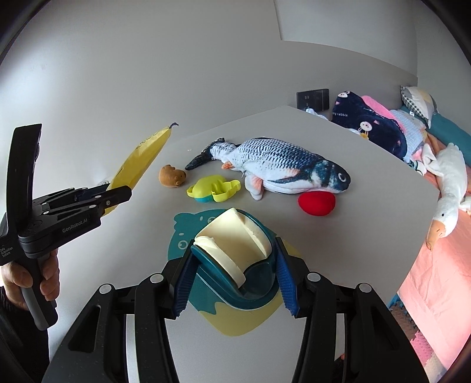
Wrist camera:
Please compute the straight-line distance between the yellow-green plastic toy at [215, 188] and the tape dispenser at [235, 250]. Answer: ~15.1cm
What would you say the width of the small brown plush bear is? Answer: Best guess: 3.3cm.
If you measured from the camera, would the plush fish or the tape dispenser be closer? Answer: The tape dispenser, I think.
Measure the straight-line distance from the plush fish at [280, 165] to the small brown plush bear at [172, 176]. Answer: Best guess: 16.7cm.
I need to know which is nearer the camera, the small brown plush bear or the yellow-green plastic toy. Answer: Closer: the yellow-green plastic toy
